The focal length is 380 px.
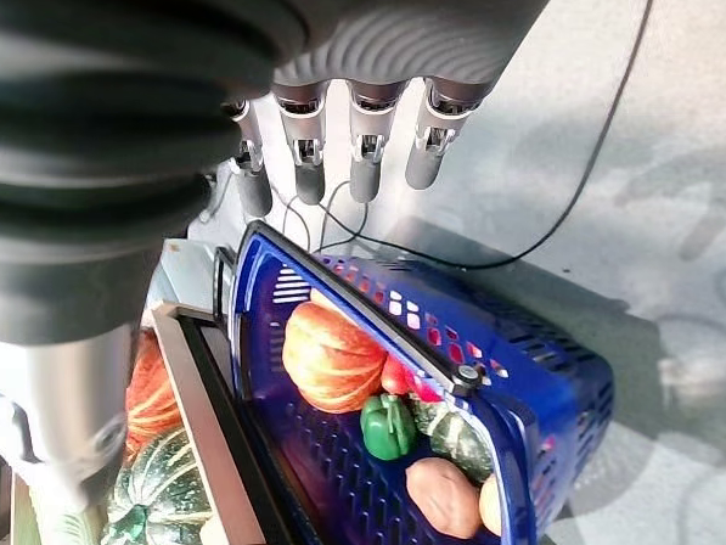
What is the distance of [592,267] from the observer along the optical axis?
52.3cm

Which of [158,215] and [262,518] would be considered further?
[262,518]

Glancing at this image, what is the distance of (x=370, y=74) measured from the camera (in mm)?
98

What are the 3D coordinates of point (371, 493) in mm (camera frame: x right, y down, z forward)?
(10, 275, 468)

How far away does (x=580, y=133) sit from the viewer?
0.55 meters

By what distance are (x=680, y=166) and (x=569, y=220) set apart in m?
0.12

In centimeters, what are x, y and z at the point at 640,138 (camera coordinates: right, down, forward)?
(33.3, -16.1, 49.9)

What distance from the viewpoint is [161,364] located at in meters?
0.58

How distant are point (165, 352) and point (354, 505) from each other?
0.36 meters

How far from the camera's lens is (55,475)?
0.06m

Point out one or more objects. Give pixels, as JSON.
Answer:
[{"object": "green striped pumpkin", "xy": [150, 501]}, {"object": "orange pumpkin", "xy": [333, 357]}, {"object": "green pepper", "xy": [388, 426]}]

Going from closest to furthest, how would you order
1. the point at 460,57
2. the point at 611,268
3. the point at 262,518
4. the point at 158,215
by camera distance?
the point at 158,215 → the point at 460,57 → the point at 262,518 → the point at 611,268

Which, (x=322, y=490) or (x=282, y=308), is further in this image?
(x=282, y=308)

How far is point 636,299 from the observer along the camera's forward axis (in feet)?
1.61

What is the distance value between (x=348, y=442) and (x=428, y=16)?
21.15 inches

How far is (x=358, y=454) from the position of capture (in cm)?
51.6

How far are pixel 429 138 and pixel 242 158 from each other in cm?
7.5

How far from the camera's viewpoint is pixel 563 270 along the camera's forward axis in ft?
1.79
